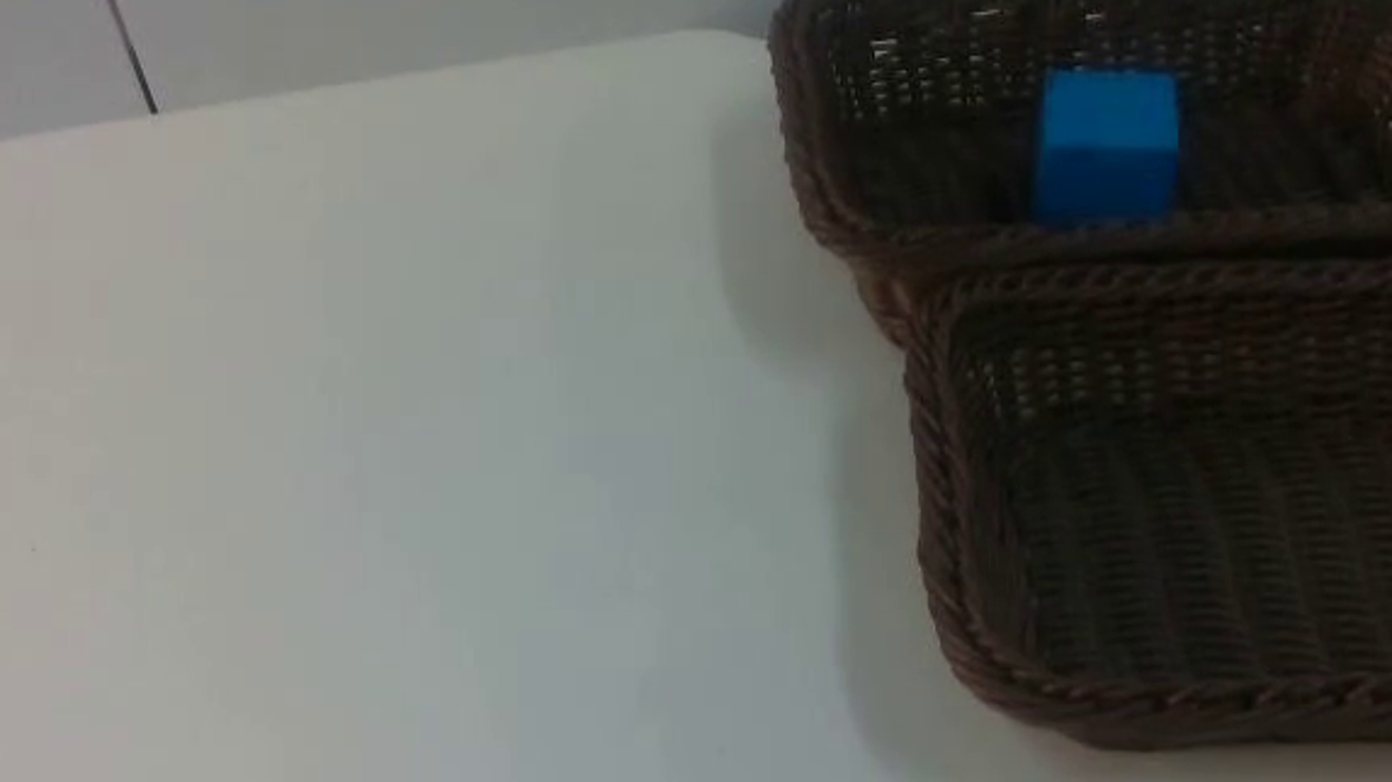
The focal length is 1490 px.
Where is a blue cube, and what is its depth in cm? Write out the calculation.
Location: (1108, 125)
Edges: (1038, 149), (1177, 149)
Apparent size = 1177 - 1038 = 139 px
Physical size ≈ 5.1 cm
Depth = focal length · physical size / apparent size = 1490 · 5.1 / 139 = 54.7 cm
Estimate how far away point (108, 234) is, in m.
0.65
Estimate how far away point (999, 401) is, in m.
0.53
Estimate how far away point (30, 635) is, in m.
0.51
